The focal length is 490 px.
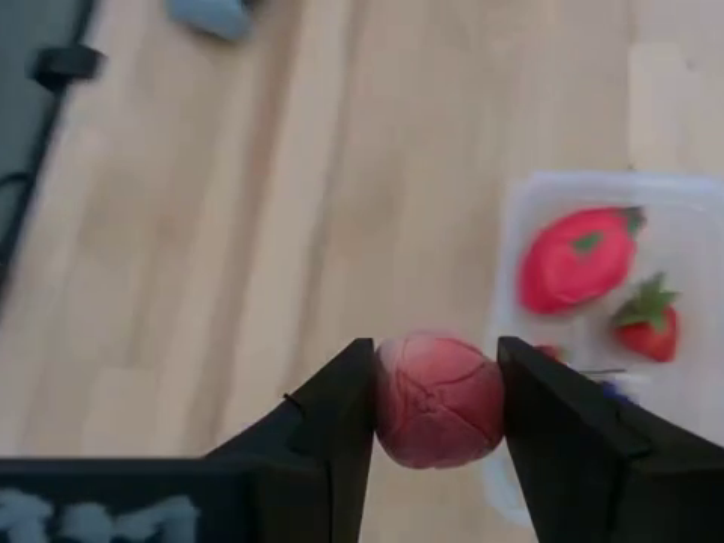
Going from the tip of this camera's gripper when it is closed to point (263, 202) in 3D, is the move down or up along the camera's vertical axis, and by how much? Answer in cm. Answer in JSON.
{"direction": "up", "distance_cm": 6.6}

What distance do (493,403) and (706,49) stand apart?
0.33 m

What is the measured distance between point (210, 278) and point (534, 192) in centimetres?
21.2

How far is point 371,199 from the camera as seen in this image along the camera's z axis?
322 millimetres

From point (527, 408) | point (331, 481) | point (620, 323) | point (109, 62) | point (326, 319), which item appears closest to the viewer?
point (331, 481)

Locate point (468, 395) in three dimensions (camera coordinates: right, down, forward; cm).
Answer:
(2.0, 2.4, 9.2)

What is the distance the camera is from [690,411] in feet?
0.81

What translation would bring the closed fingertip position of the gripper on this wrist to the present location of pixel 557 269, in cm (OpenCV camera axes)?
(8.3, -2.0, 13.5)

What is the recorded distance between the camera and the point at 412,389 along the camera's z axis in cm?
9.3

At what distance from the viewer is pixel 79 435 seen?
0.32 meters

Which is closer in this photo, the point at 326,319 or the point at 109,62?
the point at 326,319

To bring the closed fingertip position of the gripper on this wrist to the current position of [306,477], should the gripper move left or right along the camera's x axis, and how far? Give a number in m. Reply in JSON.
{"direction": "left", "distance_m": 0.022}

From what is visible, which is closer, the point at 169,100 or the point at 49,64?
the point at 169,100

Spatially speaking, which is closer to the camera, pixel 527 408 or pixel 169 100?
pixel 527 408

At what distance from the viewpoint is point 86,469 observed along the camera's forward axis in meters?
0.04

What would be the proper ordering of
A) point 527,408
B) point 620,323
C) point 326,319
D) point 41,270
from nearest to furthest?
point 527,408
point 620,323
point 326,319
point 41,270

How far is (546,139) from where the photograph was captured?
309 mm

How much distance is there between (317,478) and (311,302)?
10.20 inches

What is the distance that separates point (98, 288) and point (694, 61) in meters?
0.43

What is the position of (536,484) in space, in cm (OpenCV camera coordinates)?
(3.0, 3.7, 8.2)

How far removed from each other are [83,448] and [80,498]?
1.100ft

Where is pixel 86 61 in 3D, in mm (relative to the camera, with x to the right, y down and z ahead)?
(-219, -168, 399)

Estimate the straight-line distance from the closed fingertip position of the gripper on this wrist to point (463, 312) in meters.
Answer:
0.19

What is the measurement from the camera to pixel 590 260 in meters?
0.24

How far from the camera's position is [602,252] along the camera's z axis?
0.780ft

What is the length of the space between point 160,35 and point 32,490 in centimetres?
43.9

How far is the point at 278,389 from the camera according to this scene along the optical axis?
0.30 meters
